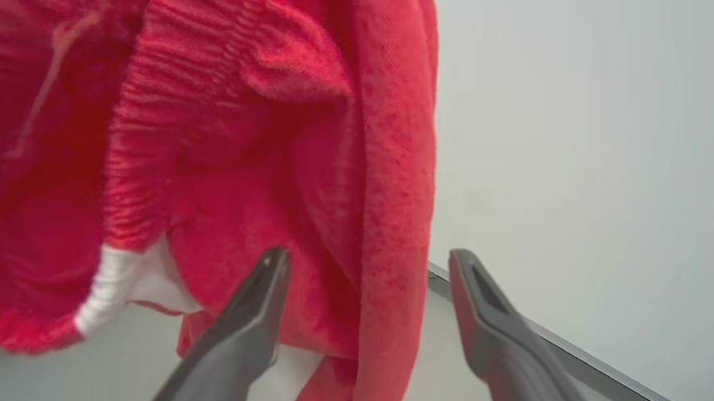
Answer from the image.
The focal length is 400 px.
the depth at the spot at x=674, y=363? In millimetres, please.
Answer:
roughly 563 millimeters
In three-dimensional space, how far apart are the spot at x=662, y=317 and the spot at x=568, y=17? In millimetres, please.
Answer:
roughly 437 millimeters
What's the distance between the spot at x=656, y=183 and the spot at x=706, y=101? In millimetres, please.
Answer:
roughly 109 millimeters
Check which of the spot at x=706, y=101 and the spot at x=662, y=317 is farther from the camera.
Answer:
the spot at x=662, y=317
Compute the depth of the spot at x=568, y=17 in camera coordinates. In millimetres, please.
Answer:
roughly 517 millimeters
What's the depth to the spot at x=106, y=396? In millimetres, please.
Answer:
roughly 530 millimeters
